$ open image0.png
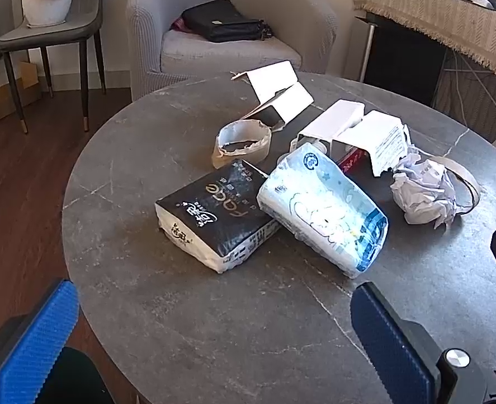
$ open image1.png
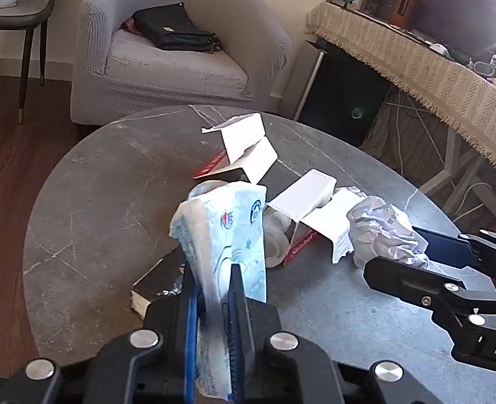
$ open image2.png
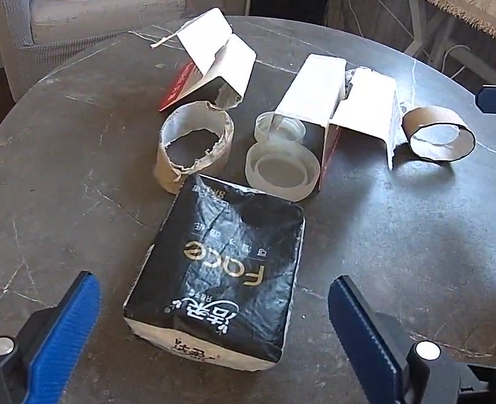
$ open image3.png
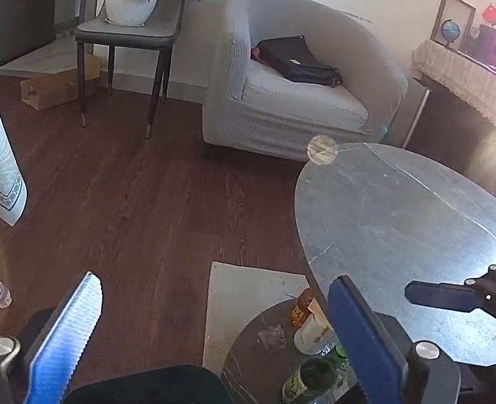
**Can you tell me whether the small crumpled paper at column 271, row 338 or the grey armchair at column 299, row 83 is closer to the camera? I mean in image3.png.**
The small crumpled paper.

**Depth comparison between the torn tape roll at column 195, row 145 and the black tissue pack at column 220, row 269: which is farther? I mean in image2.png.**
The torn tape roll.

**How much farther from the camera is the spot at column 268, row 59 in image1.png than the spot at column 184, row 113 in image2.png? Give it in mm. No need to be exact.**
890 mm.

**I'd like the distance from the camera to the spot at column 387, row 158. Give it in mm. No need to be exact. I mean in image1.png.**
1702 mm.

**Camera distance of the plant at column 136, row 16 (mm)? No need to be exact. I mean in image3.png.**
1199 mm.

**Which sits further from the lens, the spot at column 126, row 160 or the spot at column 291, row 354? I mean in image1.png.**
The spot at column 126, row 160.

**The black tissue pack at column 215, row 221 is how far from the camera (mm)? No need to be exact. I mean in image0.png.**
184 mm.

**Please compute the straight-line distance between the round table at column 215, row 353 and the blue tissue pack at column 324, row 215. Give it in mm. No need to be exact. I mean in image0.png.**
97 mm.

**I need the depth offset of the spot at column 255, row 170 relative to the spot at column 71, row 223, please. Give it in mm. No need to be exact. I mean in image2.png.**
40 mm.

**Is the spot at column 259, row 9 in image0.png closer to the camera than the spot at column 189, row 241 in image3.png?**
No.

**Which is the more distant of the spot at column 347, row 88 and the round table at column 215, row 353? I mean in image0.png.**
The spot at column 347, row 88.

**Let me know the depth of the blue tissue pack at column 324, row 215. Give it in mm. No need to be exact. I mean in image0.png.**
195 mm.

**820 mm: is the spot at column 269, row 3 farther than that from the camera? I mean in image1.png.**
Yes.

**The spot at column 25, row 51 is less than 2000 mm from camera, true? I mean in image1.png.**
Yes.

